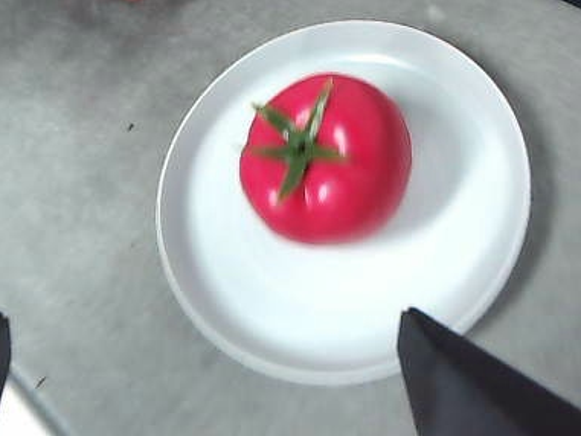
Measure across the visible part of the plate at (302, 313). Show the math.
True span ~ 18.7 cm
Opposite edges: (175, 296), (508, 104)
Span in pixels = sqrt((508 - 175)**2 + (296 - 104)**2) = 384 px
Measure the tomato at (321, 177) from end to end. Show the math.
True span ~ 7.9 cm
Opposite edges: (303, 242), (350, 76)
Span in pixels = sqrt((350 - 303)**2 + (242 - 76)**2) = 173 px
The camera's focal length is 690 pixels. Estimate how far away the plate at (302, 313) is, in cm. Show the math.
Depth = focal length * true span / span in pixels = 690 * 18.7 / 384 = 33.6 cm
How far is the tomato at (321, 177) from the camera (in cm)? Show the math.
Depth = focal length * true span / span in pixels = 690 * 7.9 / 173 = 31.5 cm
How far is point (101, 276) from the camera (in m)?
0.401
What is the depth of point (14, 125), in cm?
47.5
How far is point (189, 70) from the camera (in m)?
0.428
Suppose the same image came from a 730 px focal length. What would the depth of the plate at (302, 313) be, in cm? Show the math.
Depth = focal length * true span / span in pixels = 730 * 18.7 / 384 = 35.5 cm
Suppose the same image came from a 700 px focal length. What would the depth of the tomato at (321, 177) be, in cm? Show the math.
Depth = focal length * true span / span in pixels = 700 * 7.9 / 173 = 32.0 cm
